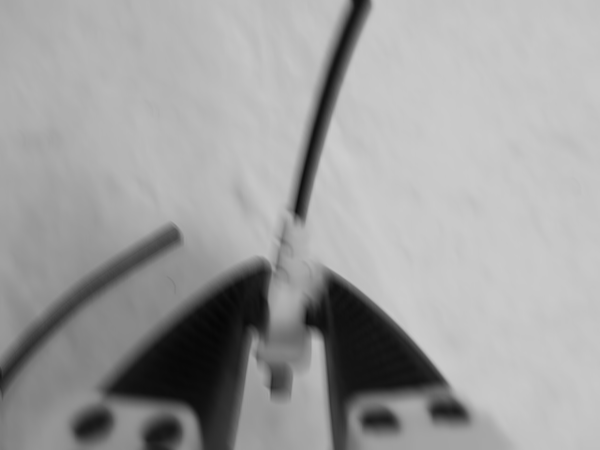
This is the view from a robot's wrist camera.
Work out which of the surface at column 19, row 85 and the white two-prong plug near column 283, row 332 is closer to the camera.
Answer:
Of the white two-prong plug near column 283, row 332 and the surface at column 19, row 85, the one nearer the lens is the white two-prong plug near column 283, row 332.
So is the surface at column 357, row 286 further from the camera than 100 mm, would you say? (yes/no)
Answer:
yes
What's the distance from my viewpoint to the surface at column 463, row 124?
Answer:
The range from the camera to the surface at column 463, row 124 is 184 mm.
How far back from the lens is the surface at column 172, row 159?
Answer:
The distance between the lens and the surface at column 172, row 159 is 194 mm.
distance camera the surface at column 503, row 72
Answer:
The surface at column 503, row 72 has a depth from the camera of 185 mm.
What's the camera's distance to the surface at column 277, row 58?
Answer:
The surface at column 277, row 58 appears at a camera distance of 194 mm.
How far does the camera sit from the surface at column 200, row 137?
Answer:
Along the camera's viewing axis, the surface at column 200, row 137 is 194 mm out.
